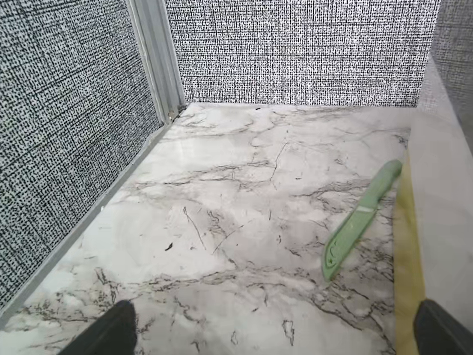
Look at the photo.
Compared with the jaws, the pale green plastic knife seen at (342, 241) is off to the right.
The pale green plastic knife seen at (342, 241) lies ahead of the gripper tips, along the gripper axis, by 0.124 m.
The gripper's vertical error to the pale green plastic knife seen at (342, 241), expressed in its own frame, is 0.090 m down.
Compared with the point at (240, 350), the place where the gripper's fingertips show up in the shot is higher.
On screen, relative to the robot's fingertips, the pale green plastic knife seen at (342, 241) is higher.
